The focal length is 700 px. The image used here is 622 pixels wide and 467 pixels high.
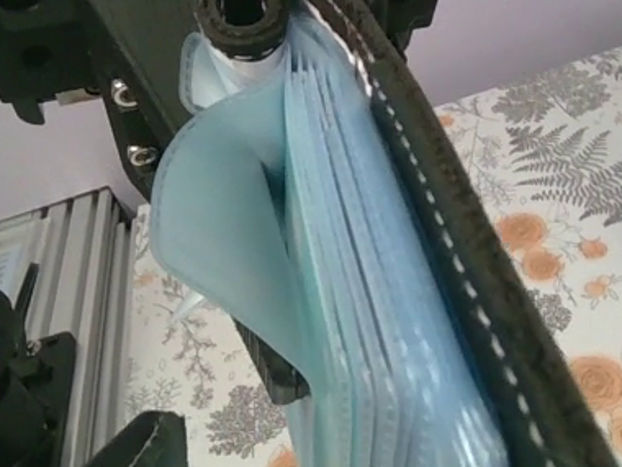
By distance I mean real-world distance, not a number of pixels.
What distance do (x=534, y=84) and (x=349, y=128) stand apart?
2.154ft

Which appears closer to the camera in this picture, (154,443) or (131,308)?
(154,443)

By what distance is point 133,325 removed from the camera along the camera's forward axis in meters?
0.599

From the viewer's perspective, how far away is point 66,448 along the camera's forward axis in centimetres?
51.1

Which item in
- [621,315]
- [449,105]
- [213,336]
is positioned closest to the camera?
[621,315]

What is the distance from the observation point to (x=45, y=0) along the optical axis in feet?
0.416

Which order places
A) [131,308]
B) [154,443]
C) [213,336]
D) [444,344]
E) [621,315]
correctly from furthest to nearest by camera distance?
[131,308], [213,336], [621,315], [154,443], [444,344]

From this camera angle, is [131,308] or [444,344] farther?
[131,308]

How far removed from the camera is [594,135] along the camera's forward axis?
23.93 inches

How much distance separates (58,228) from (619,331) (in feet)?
1.784

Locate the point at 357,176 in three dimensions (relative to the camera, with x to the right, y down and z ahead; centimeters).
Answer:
(0.5, -0.7, 8.0)

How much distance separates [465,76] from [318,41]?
682 mm

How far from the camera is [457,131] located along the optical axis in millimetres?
666

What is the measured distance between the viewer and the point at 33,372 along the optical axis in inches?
21.86

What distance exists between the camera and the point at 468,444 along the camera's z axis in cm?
6.0

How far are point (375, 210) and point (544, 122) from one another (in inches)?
23.97

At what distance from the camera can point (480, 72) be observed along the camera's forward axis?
0.738 m

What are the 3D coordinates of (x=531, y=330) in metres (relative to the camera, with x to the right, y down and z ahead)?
(0.019, 0.008, 0.061)

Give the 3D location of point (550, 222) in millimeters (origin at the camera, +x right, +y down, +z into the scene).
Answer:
(187, -9, 548)

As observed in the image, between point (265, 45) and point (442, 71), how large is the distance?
66.9cm

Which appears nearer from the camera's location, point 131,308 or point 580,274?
point 580,274

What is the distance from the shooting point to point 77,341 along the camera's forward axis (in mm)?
600

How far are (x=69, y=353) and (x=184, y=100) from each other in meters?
0.518
